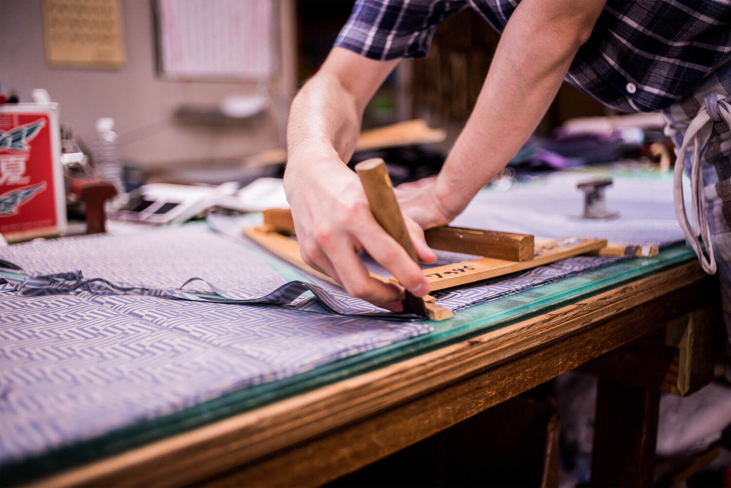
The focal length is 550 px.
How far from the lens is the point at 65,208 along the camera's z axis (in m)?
0.99

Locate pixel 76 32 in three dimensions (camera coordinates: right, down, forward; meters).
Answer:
(-1.04, -0.76, 1.98)

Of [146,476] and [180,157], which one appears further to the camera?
[180,157]

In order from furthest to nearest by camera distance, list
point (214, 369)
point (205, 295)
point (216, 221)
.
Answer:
point (216, 221) → point (205, 295) → point (214, 369)

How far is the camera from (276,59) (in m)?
2.58

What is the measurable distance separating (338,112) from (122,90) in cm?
170

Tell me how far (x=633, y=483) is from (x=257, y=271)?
673 millimetres

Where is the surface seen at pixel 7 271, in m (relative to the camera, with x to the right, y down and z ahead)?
(-0.45, 0.03, 0.68)

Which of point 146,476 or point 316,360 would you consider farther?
point 316,360

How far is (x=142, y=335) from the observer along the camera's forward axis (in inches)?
18.2

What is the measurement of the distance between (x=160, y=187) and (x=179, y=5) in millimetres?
1251

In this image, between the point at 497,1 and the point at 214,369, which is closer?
the point at 214,369

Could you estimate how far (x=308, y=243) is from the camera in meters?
0.47

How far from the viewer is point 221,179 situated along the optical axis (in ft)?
5.74

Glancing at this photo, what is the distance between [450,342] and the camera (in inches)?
18.3

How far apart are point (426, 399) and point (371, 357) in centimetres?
7

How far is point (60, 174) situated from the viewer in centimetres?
96

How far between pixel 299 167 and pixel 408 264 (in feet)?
0.48

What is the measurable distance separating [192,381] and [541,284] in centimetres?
41

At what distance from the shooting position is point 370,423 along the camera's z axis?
1.34ft

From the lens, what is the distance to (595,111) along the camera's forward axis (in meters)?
3.98

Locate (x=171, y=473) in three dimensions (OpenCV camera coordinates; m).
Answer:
(-0.11, 0.13, 0.30)

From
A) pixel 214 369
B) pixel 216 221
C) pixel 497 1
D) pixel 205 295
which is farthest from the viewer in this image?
pixel 216 221
